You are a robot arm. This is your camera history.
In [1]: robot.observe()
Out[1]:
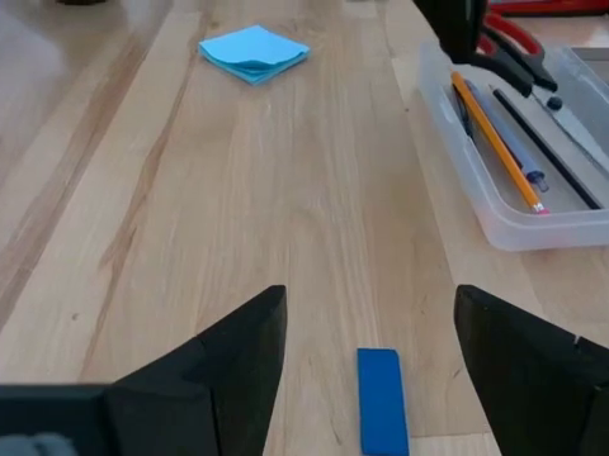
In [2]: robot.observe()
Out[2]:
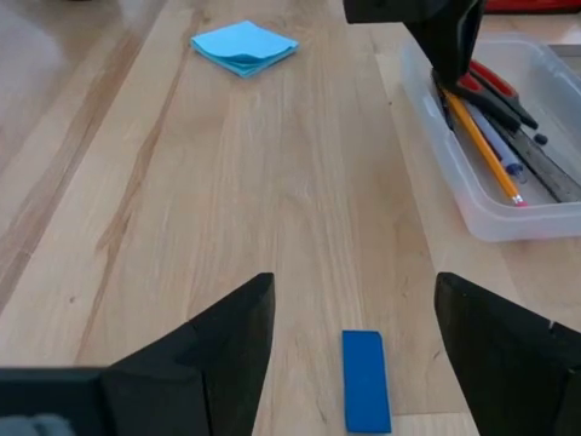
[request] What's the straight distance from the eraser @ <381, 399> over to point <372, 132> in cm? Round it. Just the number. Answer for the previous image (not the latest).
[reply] 21
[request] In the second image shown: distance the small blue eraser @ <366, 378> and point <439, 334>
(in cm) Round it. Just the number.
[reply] 5
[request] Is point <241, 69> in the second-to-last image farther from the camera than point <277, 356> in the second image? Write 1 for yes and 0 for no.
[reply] 1
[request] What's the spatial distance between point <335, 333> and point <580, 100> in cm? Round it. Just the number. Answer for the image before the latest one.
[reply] 30
